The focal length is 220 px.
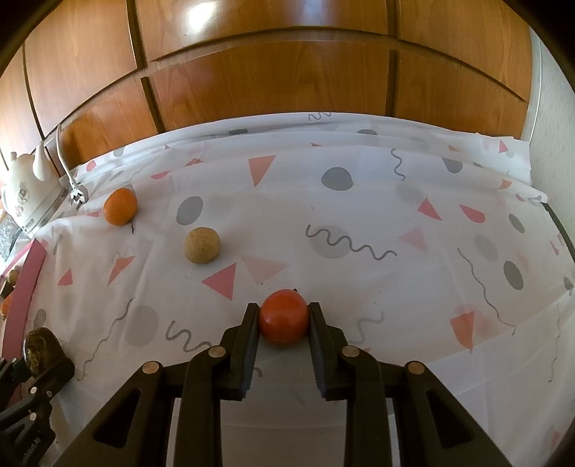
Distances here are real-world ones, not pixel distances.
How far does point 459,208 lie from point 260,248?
195 mm

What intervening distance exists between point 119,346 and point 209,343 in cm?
6.9

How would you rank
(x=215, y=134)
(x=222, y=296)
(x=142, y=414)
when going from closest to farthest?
(x=142, y=414) → (x=222, y=296) → (x=215, y=134)

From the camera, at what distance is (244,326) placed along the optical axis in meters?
0.10

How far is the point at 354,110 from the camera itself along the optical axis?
0.908 feet

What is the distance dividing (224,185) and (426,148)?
0.866 ft

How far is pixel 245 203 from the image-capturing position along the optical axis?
0.18 m

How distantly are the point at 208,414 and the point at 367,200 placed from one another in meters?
0.18

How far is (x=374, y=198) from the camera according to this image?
17.5 centimetres

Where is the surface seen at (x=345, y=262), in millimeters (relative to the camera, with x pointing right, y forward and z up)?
(41, 141, -8)

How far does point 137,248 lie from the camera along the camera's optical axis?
165 millimetres

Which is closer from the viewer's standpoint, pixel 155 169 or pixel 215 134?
pixel 155 169

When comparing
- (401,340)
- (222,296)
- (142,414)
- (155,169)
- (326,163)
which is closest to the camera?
(142,414)

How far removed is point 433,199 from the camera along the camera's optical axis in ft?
0.56

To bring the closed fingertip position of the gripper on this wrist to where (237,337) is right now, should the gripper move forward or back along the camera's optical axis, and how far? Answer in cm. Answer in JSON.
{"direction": "back", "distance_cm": 4.2}

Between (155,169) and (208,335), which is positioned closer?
(208,335)

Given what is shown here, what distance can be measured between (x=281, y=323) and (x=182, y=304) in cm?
7.2

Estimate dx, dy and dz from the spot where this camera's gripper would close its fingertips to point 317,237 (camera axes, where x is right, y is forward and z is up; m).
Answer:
(0.024, 0.027, 0.045)

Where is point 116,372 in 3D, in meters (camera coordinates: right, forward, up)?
(-0.107, 0.095, -0.079)

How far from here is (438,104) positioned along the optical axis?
0.778ft

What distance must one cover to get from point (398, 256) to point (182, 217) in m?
0.18

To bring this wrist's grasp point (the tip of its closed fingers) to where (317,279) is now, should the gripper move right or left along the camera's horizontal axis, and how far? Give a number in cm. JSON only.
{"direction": "right", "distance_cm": 2.0}

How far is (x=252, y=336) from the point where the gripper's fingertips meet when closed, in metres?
0.04

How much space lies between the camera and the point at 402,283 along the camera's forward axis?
125 mm

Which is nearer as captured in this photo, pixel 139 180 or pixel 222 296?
pixel 222 296

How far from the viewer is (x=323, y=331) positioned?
0.09m

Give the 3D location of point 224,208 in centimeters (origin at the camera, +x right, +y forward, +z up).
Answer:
(-5.0, 18.2, 3.6)
